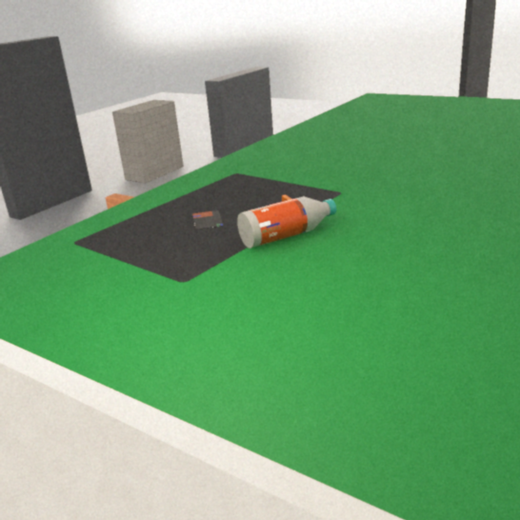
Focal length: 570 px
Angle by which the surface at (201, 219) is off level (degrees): 0
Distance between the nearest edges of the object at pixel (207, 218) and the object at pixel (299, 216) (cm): 9.0
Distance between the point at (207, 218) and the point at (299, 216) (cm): 22.9
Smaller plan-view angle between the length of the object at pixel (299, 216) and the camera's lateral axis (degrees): 28
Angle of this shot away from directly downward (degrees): 64
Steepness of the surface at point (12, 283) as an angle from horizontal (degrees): 0
